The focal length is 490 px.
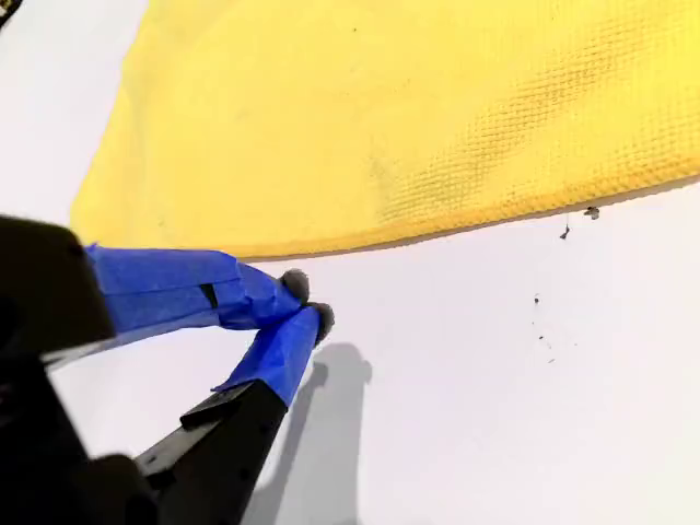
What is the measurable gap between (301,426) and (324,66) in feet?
0.43

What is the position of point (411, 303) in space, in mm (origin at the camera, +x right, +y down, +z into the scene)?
(16, 12, 140)

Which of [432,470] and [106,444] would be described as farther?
[106,444]

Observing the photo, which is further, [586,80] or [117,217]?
[117,217]

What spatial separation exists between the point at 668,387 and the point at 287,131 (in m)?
0.15

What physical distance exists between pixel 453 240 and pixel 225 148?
0.389ft

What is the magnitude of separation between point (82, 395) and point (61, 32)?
0.31 meters

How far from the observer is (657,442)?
99 mm

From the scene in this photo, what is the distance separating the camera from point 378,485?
0.13 metres

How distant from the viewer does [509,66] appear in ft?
0.46

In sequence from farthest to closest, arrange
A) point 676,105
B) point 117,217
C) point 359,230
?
point 117,217 → point 359,230 → point 676,105

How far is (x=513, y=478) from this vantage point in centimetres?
11.2

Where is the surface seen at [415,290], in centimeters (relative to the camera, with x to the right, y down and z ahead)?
(1.7, 0.8, 14.1)

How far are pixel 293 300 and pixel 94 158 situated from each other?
21.7 cm

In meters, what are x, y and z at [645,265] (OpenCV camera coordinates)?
(0.065, 0.001, 0.110)

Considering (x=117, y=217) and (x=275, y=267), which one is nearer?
(x=275, y=267)

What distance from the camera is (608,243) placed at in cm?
11.6

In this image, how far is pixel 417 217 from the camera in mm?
145

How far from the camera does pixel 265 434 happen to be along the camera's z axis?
3.68 inches

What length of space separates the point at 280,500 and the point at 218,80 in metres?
0.18

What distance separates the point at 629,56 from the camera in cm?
12.1

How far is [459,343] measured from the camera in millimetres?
128

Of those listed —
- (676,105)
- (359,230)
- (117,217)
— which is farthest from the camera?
(117,217)
